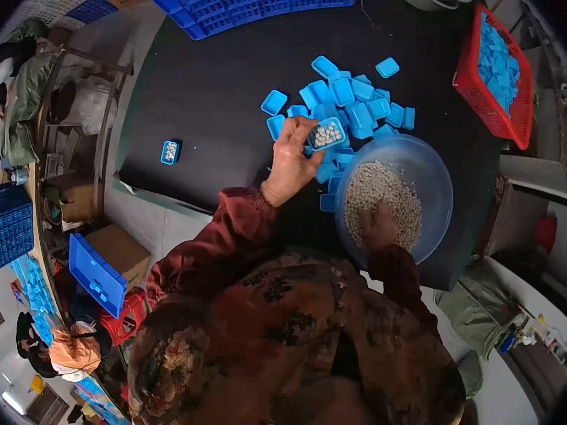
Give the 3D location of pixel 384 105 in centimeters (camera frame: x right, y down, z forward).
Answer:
(22.8, -24.3, 41.0)

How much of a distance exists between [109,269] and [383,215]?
1404mm

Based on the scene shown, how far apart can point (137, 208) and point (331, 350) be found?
1498mm

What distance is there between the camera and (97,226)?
4.086 feet

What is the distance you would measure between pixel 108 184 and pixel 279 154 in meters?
1.592

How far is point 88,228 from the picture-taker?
46.52 inches

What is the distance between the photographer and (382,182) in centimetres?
47.7

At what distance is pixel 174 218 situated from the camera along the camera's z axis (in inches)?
49.28

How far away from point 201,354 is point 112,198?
1.614m

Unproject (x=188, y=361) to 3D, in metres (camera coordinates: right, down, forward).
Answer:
(-0.073, 0.115, 0.126)

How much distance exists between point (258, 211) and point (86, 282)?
167.0 cm

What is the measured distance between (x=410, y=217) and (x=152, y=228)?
1.473m

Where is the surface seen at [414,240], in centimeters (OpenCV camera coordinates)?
(33.9, 7.0, 48.4)

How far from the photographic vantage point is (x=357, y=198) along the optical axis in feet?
1.513

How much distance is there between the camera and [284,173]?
0.293m

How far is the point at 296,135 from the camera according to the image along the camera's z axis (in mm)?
281

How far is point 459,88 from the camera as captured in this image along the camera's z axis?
1.263ft

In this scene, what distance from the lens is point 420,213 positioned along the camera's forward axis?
0.496 metres
